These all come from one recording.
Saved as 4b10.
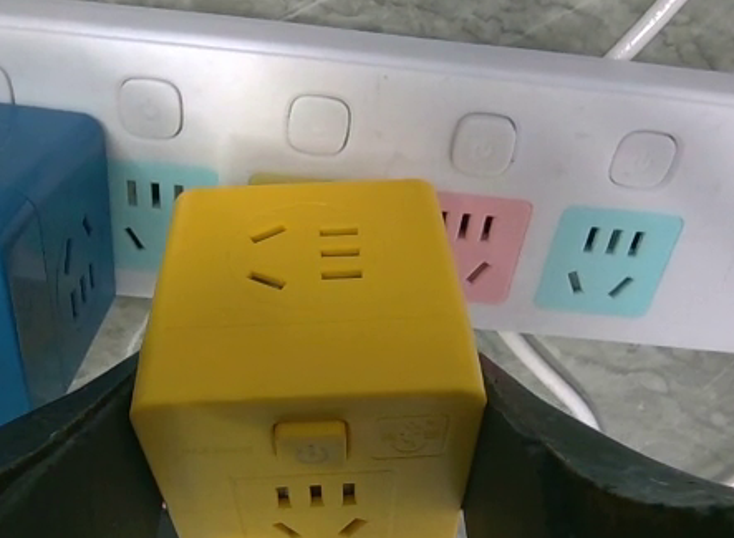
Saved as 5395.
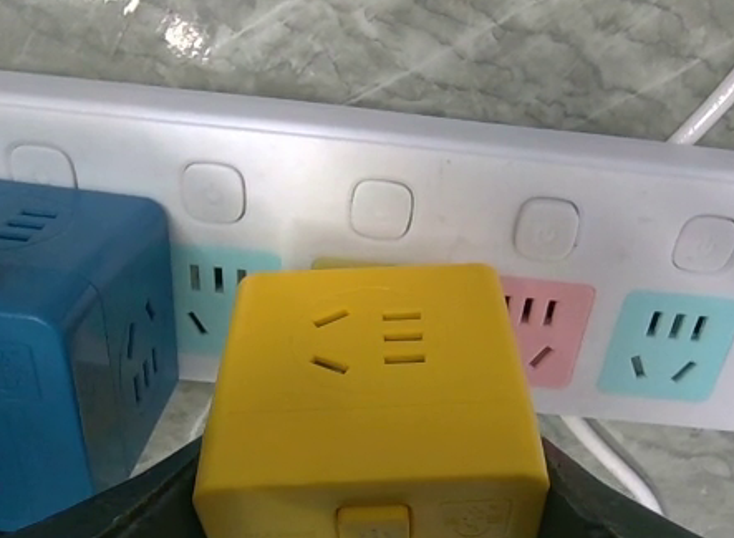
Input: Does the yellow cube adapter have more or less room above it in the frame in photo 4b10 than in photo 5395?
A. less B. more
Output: A.
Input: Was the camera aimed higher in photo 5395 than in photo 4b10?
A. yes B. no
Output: A.
